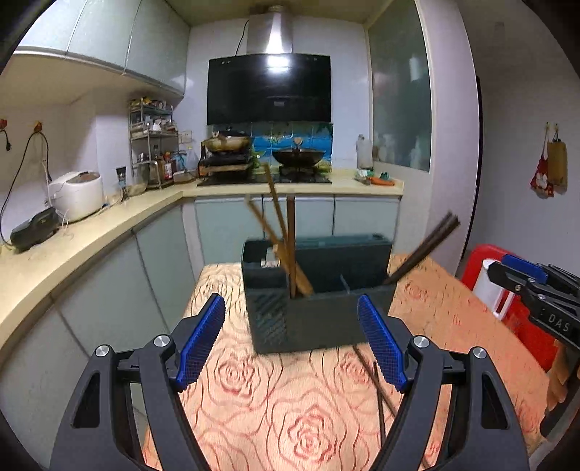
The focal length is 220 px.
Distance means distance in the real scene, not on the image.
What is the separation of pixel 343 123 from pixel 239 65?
86.5cm

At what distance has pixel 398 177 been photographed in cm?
113.7

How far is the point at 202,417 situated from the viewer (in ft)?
0.660

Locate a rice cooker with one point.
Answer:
(77, 195)

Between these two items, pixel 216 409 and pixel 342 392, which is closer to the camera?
pixel 216 409

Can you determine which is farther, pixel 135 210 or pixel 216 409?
pixel 135 210

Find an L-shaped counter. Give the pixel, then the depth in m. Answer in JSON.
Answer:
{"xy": [109, 232], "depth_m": 0.519}

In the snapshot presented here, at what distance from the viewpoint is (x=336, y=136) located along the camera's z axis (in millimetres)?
1493

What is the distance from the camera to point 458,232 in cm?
90.6

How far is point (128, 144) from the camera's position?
992 mm

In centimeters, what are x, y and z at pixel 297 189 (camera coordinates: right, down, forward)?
(3.9, -25.5, 109.4)

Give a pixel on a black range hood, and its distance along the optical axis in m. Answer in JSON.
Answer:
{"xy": [269, 89], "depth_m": 1.238}

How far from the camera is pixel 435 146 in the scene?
74.9cm

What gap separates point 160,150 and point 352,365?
156.1 centimetres

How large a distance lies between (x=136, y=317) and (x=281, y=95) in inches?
58.51

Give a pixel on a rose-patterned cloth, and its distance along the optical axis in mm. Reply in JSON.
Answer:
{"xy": [290, 399], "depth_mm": 240}

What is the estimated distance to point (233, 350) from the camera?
318 mm

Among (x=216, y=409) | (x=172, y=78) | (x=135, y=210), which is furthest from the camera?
(x=172, y=78)

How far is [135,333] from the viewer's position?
0.619 m

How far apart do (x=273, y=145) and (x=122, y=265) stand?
1.274m

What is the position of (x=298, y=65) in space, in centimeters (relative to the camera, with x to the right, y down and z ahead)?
(6.0, -118.6, 116.6)
